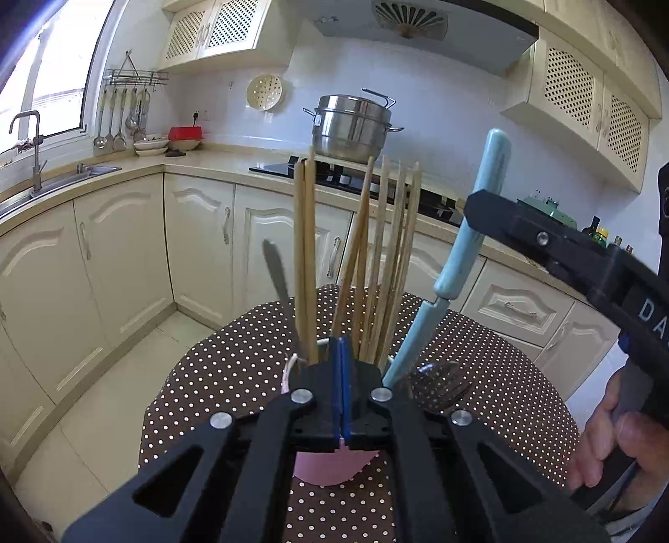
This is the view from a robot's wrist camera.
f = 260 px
Report the depth value at the brown dotted tablecloth seen at (234, 368). (in m) Roughly is fine. 0.25 meters
Could you tell me how far apart the pink cup seen at (330, 468) and the spot at pixel (542, 355) really are in m? Roughly is fine. 0.96 meters
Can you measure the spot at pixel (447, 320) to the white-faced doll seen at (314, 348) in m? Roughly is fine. Can't see any white-faced doll
